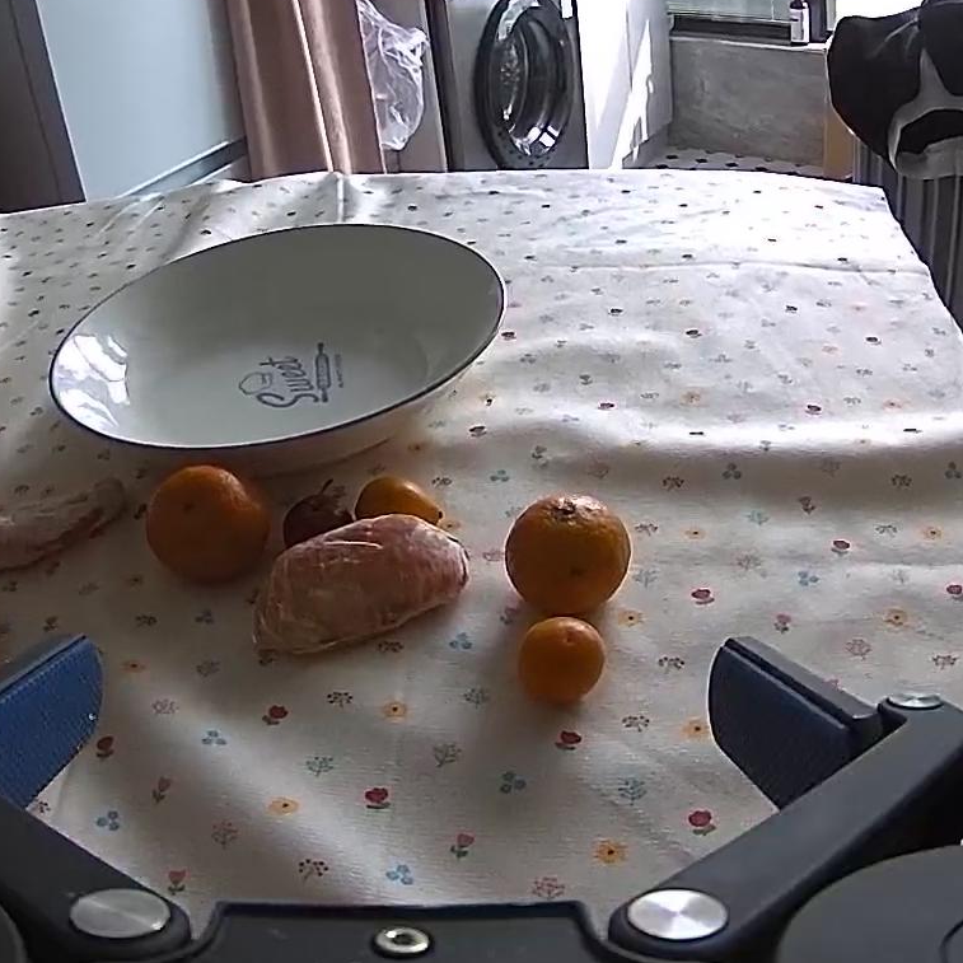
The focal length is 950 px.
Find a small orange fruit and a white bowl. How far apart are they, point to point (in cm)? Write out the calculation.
Small orange fruit: pixel (401, 498), depth ≈ 33.0 cm
White bowl: pixel (121, 389), depth ≈ 42.7 cm
Offset across the image ≈ 13.6 cm
Depth offset = 42.7 - 33.0 = 9.7 cm
Straight-line distance = √(offset across the image² + depth offset²) = √(13.6² + 9.7²) = 16.7 cm
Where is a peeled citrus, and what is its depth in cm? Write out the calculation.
Position in the image: (363, 587)
Edge pixels: (255, 623), (457, 542)
Span in the image = √((457 - 255)² + (623 - 542)²) = 218 px
True span ≈ 7.1 cm
Distance = focal length · true span / span in the image = 950 · 7.1 / 218 = 30.9 cm
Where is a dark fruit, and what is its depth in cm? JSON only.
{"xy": [314, 519], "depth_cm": 32.8}
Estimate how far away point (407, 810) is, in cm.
24.3
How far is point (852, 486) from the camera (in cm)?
32.2
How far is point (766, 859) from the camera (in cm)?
6.2
